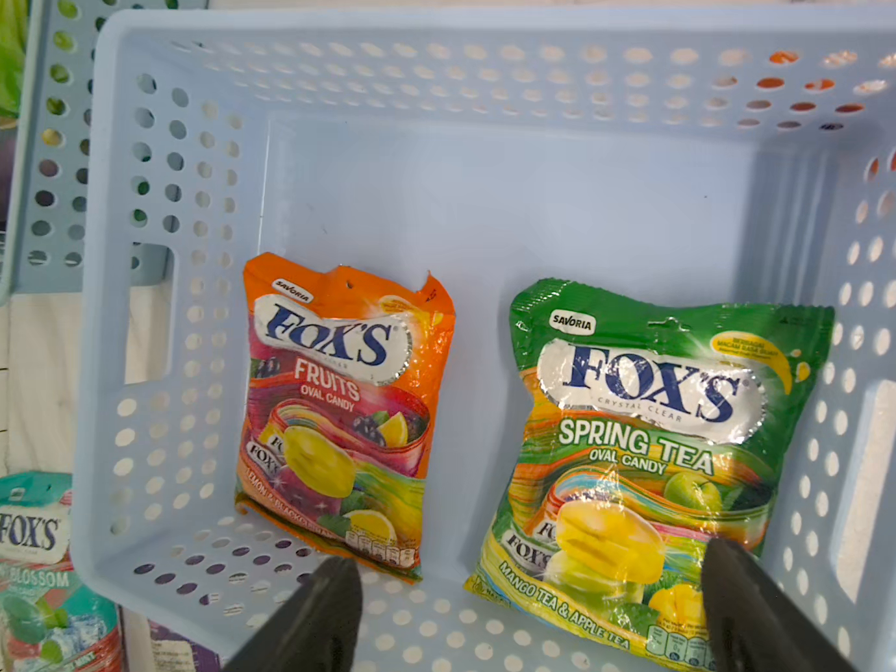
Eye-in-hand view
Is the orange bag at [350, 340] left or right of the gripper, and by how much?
75mm to the left.
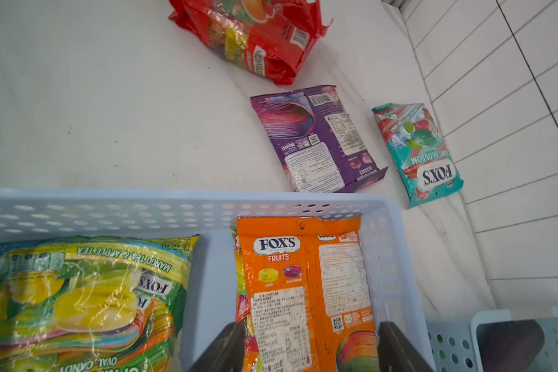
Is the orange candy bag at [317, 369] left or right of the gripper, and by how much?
4mm to the right.
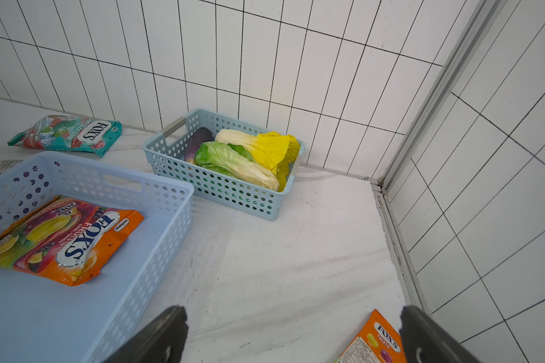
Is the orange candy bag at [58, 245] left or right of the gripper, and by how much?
329mm to the left.
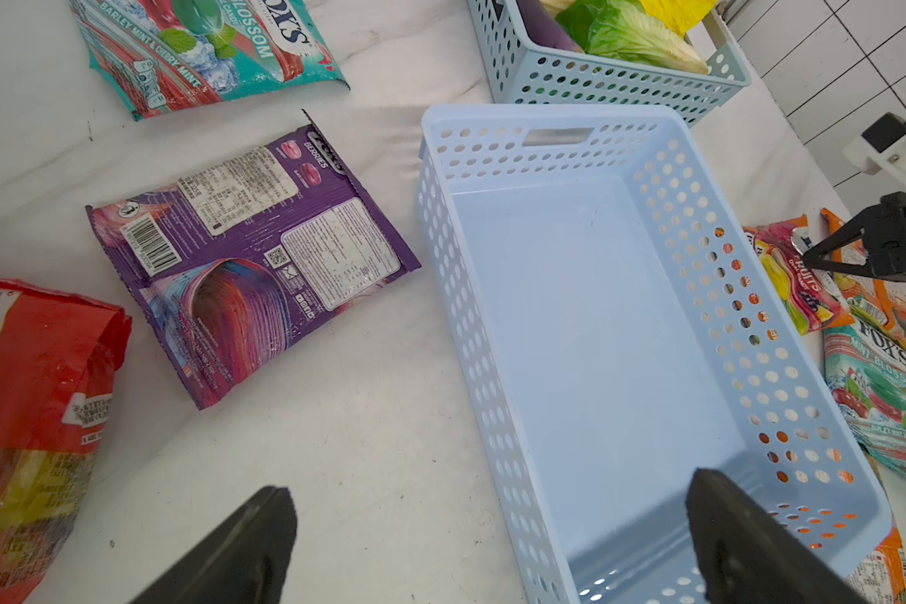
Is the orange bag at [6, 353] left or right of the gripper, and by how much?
200mm to the left.
